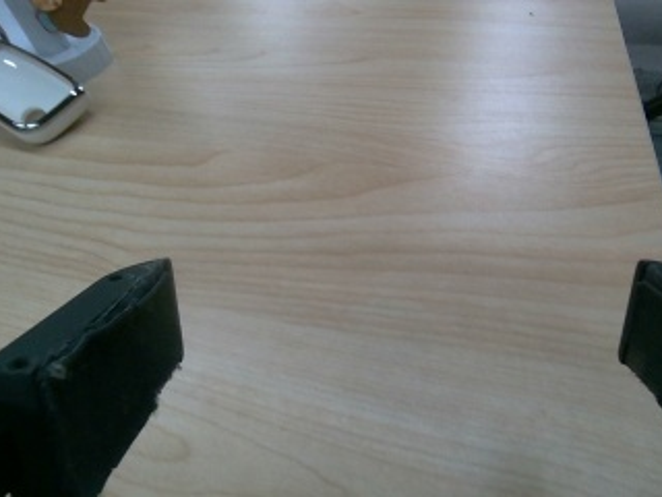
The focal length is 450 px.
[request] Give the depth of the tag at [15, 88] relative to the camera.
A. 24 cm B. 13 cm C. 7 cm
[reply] A
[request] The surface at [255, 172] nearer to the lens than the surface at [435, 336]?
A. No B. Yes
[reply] A
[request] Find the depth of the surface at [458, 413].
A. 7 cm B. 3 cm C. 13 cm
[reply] C
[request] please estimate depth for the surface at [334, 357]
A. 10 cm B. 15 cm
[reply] B
